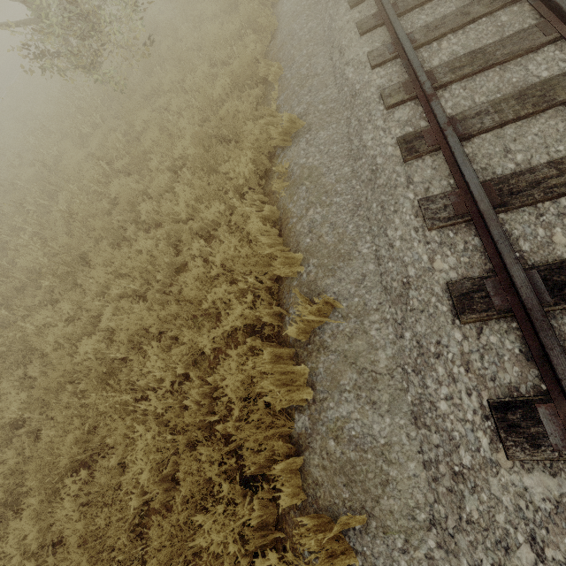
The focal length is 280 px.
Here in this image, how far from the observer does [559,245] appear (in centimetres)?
248

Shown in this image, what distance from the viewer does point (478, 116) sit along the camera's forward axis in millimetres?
3260

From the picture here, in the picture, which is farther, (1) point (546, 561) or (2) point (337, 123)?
(2) point (337, 123)

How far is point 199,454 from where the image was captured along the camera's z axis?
3.58 meters

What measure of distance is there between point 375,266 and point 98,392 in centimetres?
411

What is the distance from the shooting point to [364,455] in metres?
2.57

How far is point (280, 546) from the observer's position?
2947 mm

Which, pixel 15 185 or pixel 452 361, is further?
pixel 15 185

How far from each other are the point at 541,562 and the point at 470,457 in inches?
24.3

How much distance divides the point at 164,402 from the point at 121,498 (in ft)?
4.34

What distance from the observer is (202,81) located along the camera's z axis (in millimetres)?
7621

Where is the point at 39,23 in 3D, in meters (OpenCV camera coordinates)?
(-7.64, -8.14, 8.88)

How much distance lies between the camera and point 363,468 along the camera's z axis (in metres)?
2.54

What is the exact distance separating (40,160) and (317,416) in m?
12.0

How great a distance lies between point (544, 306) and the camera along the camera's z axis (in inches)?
90.9

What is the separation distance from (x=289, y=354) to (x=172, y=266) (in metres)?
3.18

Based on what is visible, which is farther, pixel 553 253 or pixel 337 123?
pixel 337 123

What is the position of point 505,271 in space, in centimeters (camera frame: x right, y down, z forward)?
(196, -11, 250)

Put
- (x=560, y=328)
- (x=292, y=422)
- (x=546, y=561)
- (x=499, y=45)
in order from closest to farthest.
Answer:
1. (x=546, y=561)
2. (x=560, y=328)
3. (x=292, y=422)
4. (x=499, y=45)

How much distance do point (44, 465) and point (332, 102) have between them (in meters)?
7.12

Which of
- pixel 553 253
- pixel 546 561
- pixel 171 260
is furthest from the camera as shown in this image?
pixel 171 260

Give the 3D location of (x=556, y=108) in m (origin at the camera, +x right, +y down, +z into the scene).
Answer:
(2.88, -1.84, 2.98)

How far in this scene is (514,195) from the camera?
275 cm
